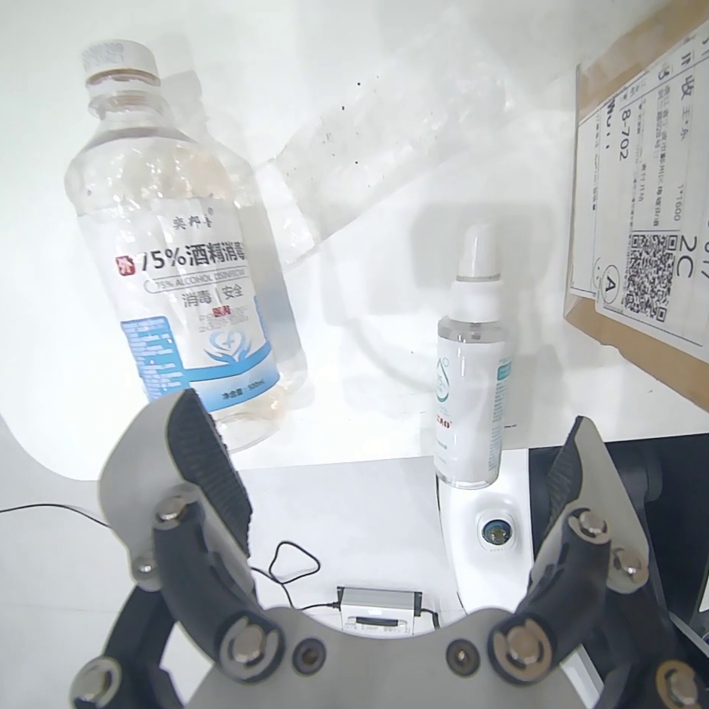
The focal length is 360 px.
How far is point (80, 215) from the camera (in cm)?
13.8
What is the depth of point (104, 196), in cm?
13.2
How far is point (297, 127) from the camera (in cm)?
16.9
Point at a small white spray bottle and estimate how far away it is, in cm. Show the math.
Pixel: (474, 339)
Edge pixels: (470, 488), (478, 224)
Apparent span = sqrt((478 - 470)^2 + (488 - 224)^2) = 264 px
Real span: about 13.7 cm
Distance from the camera = focal length * real span / apparent span = 360 * 13.7 / 264 = 18.7 cm
